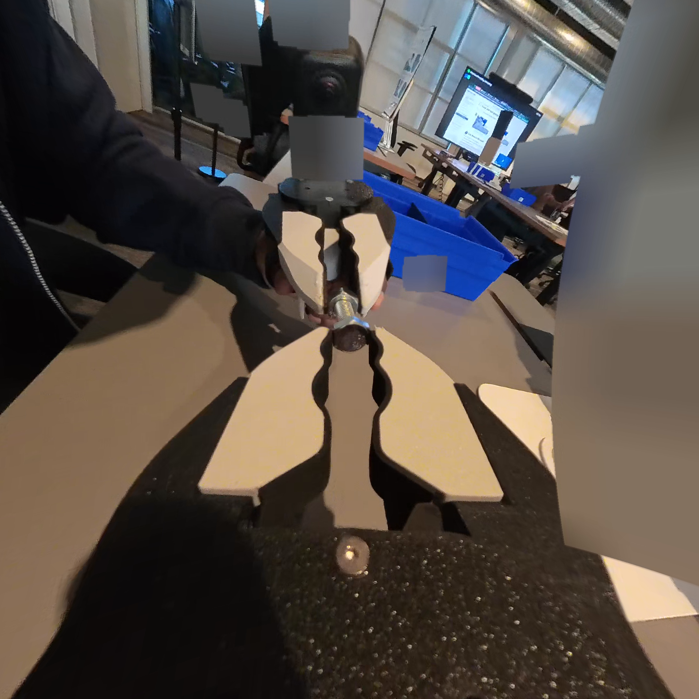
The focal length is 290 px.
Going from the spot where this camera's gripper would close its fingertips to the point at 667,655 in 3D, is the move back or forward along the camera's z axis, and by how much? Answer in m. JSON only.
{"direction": "forward", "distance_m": 0.069}

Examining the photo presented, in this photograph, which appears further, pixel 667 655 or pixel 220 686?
pixel 667 655

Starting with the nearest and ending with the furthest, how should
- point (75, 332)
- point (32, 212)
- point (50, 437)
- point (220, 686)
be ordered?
point (220, 686) → point (50, 437) → point (75, 332) → point (32, 212)

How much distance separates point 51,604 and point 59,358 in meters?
0.15

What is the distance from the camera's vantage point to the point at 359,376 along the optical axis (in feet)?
1.00

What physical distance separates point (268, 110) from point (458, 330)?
1880mm

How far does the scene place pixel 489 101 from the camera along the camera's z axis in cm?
462.9

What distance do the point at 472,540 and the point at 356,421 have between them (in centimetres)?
21.3

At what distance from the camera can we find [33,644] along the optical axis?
121 millimetres

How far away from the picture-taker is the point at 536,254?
2693mm

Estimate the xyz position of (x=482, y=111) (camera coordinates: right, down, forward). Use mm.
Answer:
(2141, -3818, 4706)

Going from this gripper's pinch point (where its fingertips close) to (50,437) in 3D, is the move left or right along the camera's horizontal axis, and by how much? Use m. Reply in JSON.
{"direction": "left", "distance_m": 0.177}

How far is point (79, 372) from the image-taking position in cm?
20.5

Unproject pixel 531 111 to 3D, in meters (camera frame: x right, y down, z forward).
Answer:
(2.878, -3.752, 4.632)

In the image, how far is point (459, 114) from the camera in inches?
187.07

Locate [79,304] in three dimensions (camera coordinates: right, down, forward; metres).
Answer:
(-0.242, -0.040, 0.263)

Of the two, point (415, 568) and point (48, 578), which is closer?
point (415, 568)

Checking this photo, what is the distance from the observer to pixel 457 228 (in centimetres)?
66.5

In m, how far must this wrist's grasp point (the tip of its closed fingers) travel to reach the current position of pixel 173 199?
0.27

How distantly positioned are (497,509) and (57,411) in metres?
0.25

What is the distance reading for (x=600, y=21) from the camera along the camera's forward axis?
3.73 meters

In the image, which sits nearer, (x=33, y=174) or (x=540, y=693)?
(x=540, y=693)

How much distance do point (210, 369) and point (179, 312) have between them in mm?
76

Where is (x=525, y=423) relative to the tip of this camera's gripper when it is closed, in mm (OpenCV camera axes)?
(207, 96, 201)

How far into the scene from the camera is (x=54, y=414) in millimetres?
182

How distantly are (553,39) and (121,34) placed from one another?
5.78 m

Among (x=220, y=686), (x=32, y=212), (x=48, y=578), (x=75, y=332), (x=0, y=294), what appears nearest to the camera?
(x=220, y=686)
